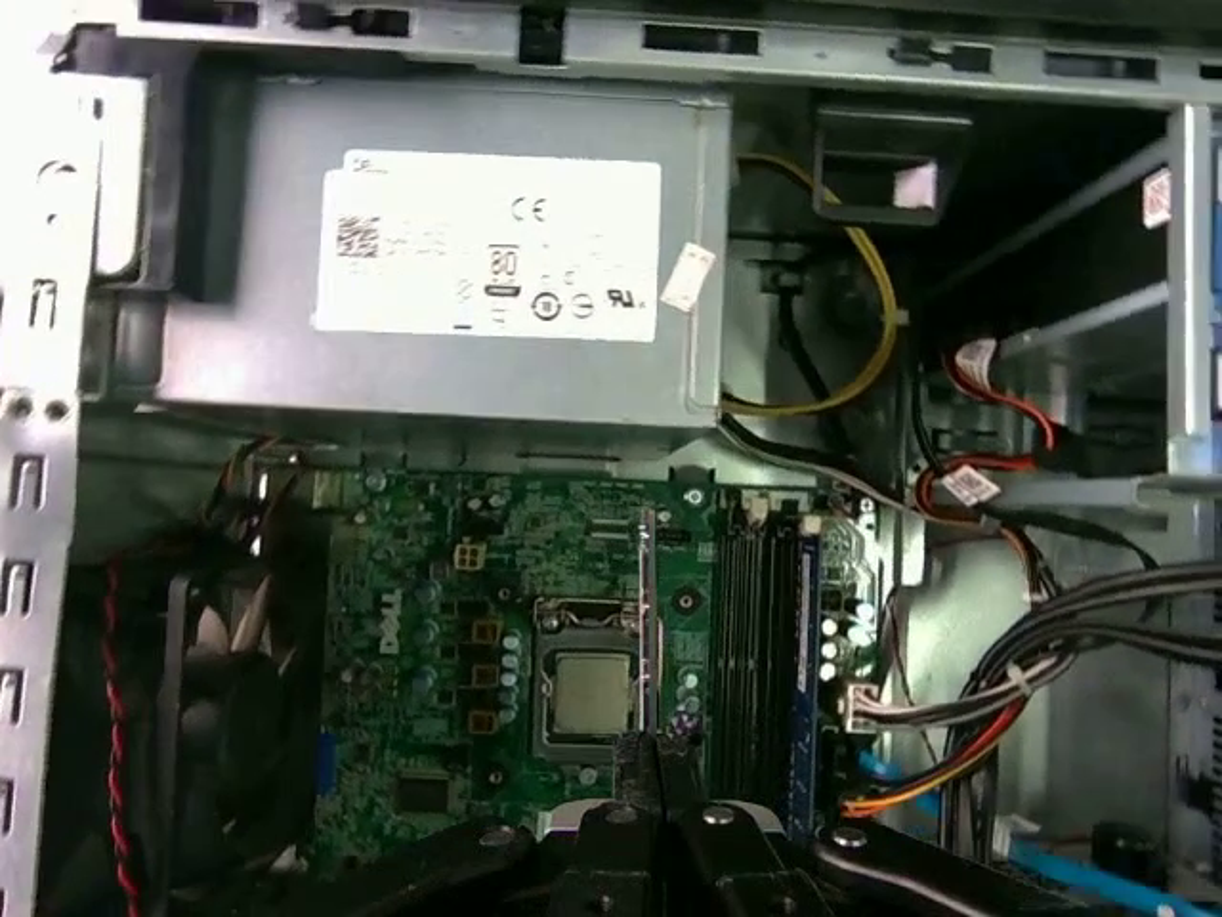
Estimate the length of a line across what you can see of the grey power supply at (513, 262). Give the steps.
Actual span ≈ 12.3 cm
Edge pixels: (185, 243), (720, 274)
Span in pixels = √((720 − 185)² + (274 − 243)²) = 536 px
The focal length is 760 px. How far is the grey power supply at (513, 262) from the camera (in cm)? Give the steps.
Depth = focal length × actual span / span in pixels = 760 × 12.3 / 536 = 17.4 cm
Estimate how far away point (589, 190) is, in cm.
17.6
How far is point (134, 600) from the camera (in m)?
0.171
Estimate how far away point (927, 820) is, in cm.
32.1
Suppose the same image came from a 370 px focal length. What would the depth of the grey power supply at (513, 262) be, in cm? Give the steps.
Depth = focal length × actual span / span in pixels = 370 × 12.3 / 536 = 8.5 cm
